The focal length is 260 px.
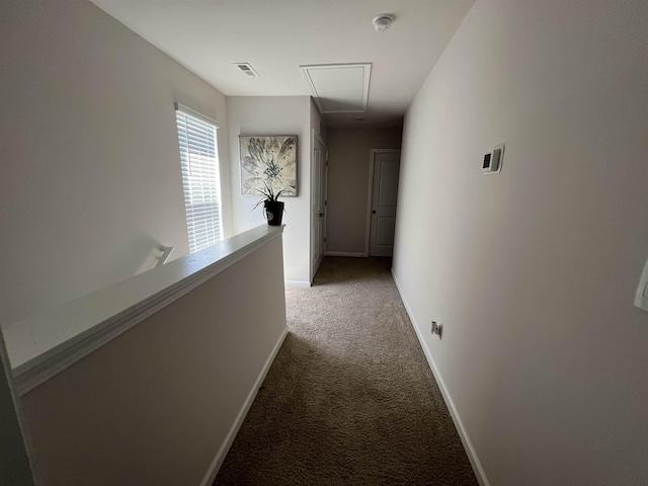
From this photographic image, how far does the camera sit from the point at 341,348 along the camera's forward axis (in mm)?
2189

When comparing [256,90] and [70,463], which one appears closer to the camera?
[70,463]

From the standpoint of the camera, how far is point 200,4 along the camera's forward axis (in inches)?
60.8

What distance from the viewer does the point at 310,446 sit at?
1371 millimetres

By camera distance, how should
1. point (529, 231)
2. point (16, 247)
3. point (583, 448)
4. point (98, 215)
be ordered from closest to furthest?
point (583, 448)
point (529, 231)
point (16, 247)
point (98, 215)

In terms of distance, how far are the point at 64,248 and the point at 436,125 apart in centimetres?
266

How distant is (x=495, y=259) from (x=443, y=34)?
1627mm

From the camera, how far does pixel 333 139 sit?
477 cm

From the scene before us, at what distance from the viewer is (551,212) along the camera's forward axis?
829 millimetres

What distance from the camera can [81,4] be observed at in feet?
4.88

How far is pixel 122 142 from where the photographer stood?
5.84 ft

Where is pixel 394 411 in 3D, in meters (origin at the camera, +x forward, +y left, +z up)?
(1.59, -0.43, -1.04)

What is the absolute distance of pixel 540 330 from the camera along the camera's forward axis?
0.86 m

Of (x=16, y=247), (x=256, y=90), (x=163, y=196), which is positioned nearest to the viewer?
(x=16, y=247)

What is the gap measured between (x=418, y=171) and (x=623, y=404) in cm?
238

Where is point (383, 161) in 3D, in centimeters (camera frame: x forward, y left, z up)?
(471, -108, 148)

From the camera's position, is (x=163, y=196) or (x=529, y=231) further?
(x=163, y=196)

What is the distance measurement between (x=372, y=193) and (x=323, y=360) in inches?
136

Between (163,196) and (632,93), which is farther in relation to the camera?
(163,196)

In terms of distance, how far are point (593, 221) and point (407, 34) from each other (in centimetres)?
177

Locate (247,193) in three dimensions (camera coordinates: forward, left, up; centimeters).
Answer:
(337, 100, 64)

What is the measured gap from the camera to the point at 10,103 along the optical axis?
3.92ft

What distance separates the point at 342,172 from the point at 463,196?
138 inches
